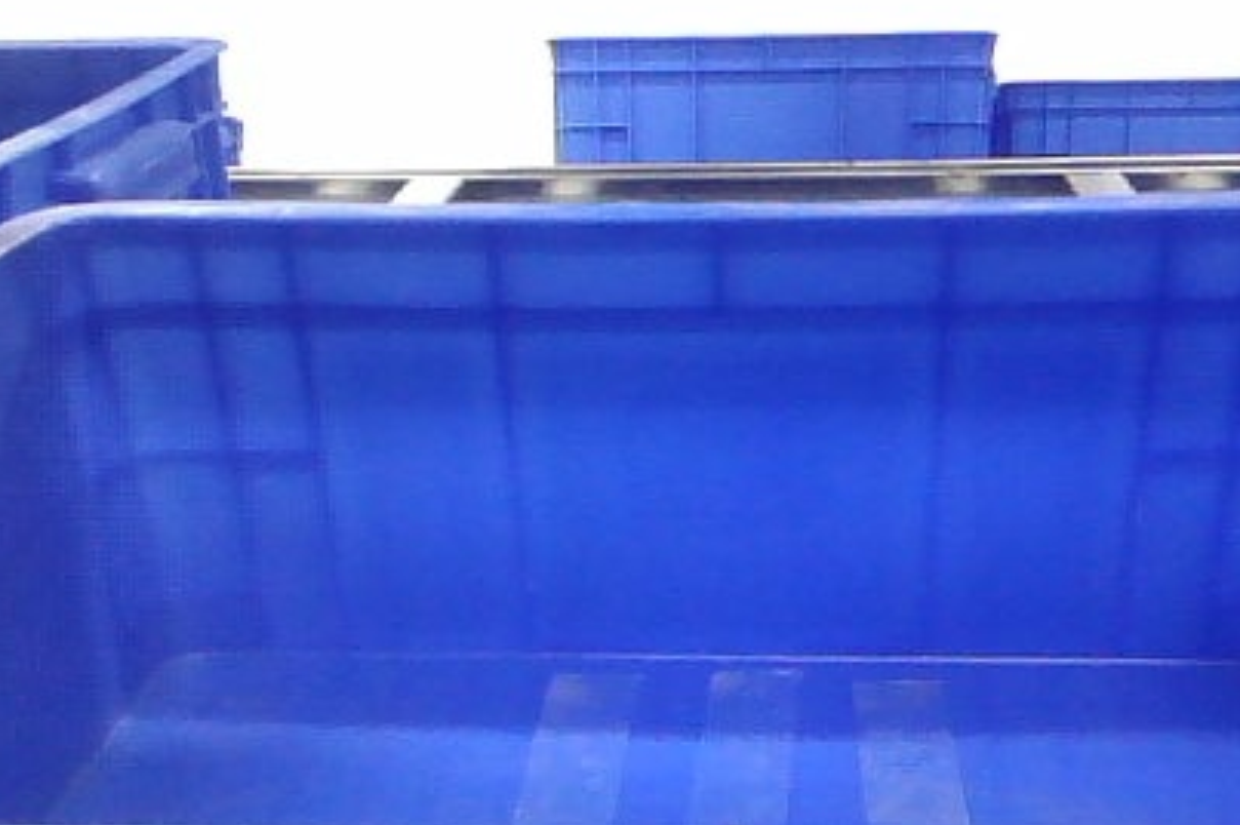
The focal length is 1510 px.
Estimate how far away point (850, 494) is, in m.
0.49
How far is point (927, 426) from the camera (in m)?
0.48
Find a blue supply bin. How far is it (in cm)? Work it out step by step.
Location: (844, 96)
Opposite edges: (559, 101), (992, 95)
Apparent span = √((992 - 559)² + (101 - 95)²) = 433 px
True span ≈ 41.1 cm
Distance = focal length × true span / apparent span = 1510 × 41.1 / 433 = 143.3 cm
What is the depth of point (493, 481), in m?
0.50
